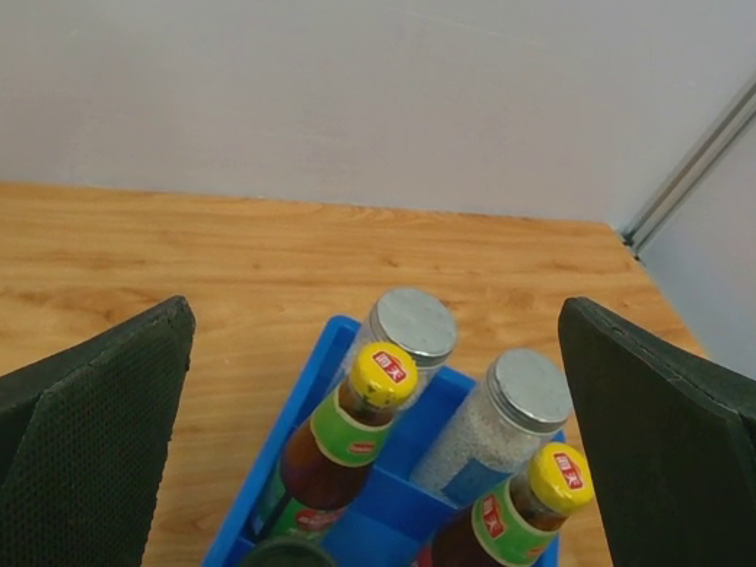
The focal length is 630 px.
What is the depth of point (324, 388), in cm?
43.6
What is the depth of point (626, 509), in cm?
11.1
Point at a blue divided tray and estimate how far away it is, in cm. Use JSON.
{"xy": [395, 517], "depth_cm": 44.1}
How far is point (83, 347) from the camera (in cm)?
10.5
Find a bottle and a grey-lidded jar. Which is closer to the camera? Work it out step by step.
Bottle: pixel (323, 472), depth: about 33.6 cm
Grey-lidded jar: pixel (513, 411), depth: about 38.0 cm
Comparison: 33.6 < 38.0
Closer: bottle
